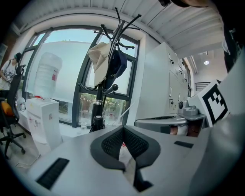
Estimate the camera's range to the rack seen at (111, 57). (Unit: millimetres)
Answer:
It's roughly 260 millimetres from the lens.
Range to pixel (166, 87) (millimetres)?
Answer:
Around 460 millimetres.
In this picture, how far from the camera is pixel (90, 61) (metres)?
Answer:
Roughly 0.82 metres from the viewpoint.
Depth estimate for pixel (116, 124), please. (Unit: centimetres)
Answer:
It's 110 centimetres away.
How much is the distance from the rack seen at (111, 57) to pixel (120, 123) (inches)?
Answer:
Somewhere around 46 inches.
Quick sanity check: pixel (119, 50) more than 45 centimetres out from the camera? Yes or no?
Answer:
no
